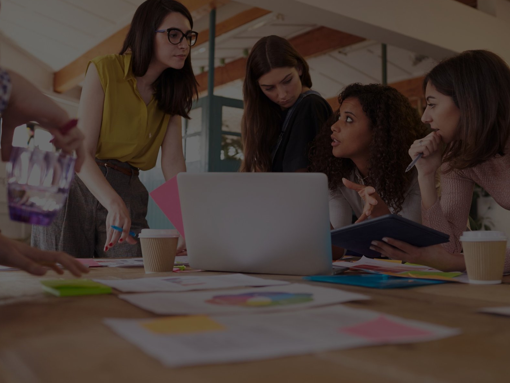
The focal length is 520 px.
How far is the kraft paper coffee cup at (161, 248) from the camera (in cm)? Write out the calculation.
Opposite edges: (158, 229), (158, 272)
True span ≈ 9.3 cm
Apparent span = 272 - 229 = 43 px
Distance from the camera = focal length · true span / apparent span = 520 · 9.3 / 43 = 112.5 cm
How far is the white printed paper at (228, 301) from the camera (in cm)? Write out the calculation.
Opposite edges: (136, 306), (358, 293)
True span ≈ 27.9 cm
Apparent span = √((358 - 136)² + (306 - 293)²) = 222 px
Distance from the camera = focal length · true span / apparent span = 520 · 27.9 / 222 = 65.4 cm
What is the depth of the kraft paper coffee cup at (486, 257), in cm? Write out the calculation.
Opposite edges: (483, 230), (483, 283)
True span ≈ 9.5 cm
Apparent span = 283 - 230 = 53 px
Distance from the camera = focal length · true span / apparent span = 520 · 9.5 / 53 = 93.2 cm
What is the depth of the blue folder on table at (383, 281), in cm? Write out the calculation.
Opposite edges: (305, 277), (444, 282)
True span ≈ 24.3 cm
Apparent span = √((444 - 305)² + (282 - 277)²) = 139 px
Distance from the camera = focal length · true span / apparent span = 520 · 24.3 / 139 = 90.9 cm
